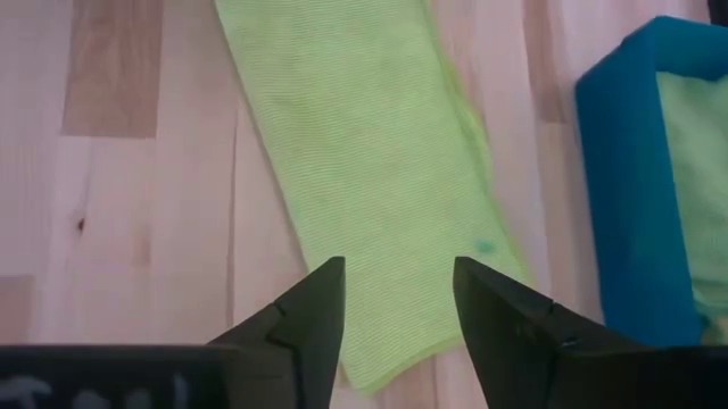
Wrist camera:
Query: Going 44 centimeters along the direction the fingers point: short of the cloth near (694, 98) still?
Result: no
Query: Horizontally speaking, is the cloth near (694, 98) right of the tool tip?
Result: yes
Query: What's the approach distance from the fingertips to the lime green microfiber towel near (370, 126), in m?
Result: Approx. 0.154 meters.
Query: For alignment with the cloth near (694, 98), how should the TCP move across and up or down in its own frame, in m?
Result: 0.249 meters right; 0.035 meters up.
